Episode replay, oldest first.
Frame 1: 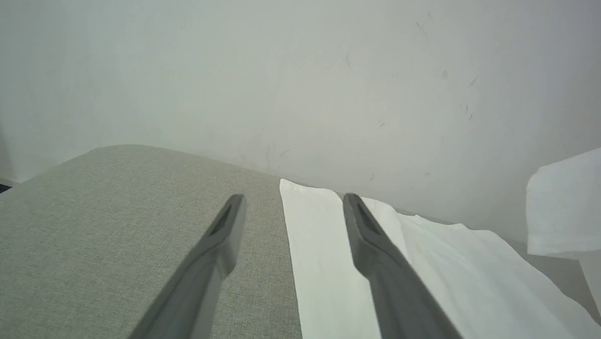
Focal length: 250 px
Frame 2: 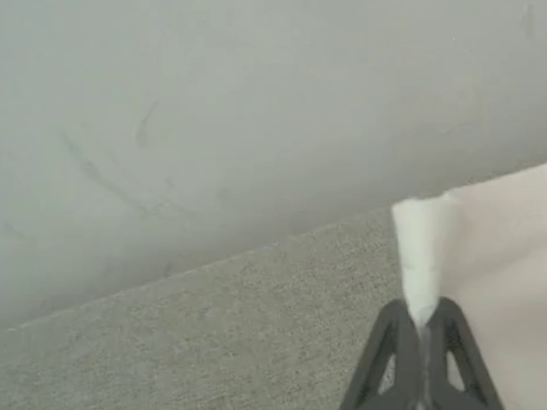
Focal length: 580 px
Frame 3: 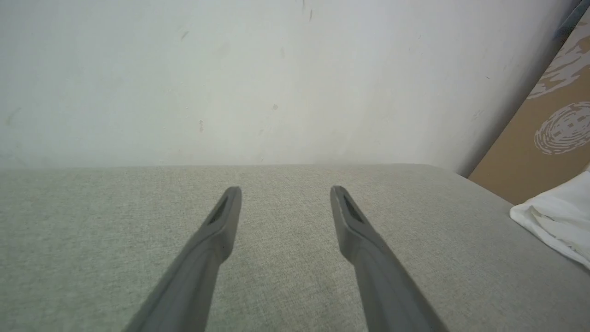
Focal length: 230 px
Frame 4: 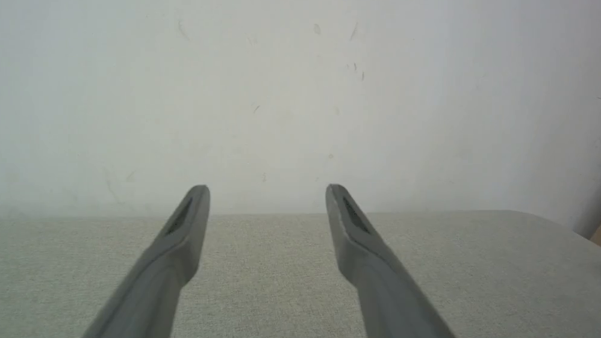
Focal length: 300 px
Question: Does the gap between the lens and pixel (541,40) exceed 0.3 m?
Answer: Yes.

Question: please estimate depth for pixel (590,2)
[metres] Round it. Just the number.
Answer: 0.58

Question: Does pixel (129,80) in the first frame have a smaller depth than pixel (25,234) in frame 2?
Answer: No.

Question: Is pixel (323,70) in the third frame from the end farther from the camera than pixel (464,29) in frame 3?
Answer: No.

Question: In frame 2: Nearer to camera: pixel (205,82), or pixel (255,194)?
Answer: pixel (205,82)

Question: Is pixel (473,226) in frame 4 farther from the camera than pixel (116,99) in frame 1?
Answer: No.

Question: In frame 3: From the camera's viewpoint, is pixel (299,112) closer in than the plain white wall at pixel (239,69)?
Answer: No.

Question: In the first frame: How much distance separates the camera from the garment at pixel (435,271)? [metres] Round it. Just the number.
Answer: 0.31

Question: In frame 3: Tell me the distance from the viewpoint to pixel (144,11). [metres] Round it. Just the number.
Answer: 0.27

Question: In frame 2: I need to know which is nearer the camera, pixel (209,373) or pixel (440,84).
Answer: pixel (209,373)

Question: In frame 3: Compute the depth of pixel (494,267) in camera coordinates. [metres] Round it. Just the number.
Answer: 0.21

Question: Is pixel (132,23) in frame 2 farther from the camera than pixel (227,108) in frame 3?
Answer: No.

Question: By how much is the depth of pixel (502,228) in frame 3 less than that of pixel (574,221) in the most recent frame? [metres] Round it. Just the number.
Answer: 0.64

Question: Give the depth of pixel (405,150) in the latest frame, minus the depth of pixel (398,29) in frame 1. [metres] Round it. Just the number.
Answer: 0.15

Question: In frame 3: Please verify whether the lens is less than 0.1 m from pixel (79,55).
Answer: No.

